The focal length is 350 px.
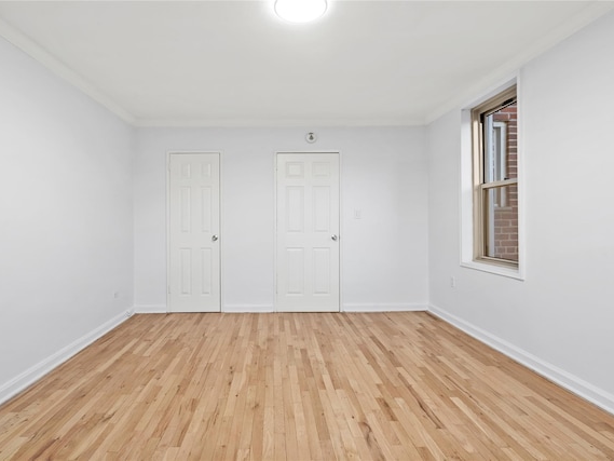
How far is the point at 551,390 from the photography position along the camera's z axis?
2311 millimetres

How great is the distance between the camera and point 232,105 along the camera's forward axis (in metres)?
3.78

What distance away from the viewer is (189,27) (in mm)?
2287

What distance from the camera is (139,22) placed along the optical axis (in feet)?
7.28

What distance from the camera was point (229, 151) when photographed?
4.37 meters

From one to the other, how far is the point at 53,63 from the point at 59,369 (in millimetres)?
2345

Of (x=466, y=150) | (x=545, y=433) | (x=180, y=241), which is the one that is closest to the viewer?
(x=545, y=433)

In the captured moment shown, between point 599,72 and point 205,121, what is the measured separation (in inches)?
146

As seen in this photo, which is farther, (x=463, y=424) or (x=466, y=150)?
(x=466, y=150)

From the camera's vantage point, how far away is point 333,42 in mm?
2513

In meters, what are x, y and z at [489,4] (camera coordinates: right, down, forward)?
(1.09, -1.35, 2.11)

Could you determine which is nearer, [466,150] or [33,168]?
[33,168]

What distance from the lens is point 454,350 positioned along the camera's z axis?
3.05 metres

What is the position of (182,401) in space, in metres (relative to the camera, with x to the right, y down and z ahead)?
(-0.77, 1.06, 2.18)

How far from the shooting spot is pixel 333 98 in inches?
143

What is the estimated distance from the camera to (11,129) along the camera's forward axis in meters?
2.30

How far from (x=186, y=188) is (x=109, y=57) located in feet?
6.03

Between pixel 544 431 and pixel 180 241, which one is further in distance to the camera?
pixel 180 241

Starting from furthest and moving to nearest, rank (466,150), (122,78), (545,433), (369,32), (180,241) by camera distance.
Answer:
(180,241)
(466,150)
(122,78)
(369,32)
(545,433)

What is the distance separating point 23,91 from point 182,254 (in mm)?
2346

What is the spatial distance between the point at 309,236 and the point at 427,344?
74.5 inches

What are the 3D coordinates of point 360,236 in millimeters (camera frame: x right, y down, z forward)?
(680, 82, 4439)

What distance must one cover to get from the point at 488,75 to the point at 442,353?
2.45 meters
